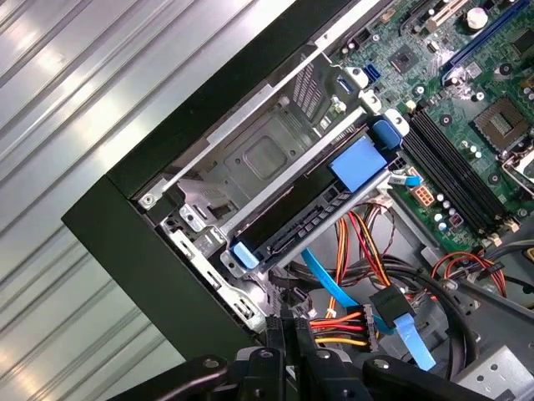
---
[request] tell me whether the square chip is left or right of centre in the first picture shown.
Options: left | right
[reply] right
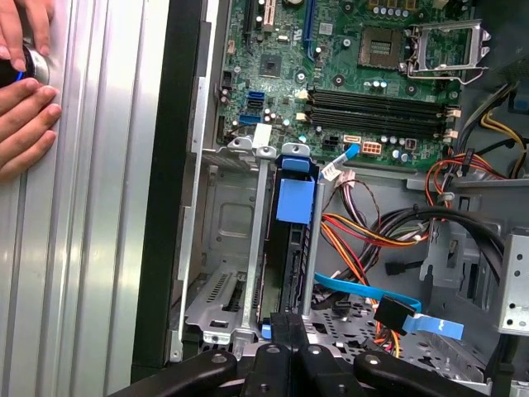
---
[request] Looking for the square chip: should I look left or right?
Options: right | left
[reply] right
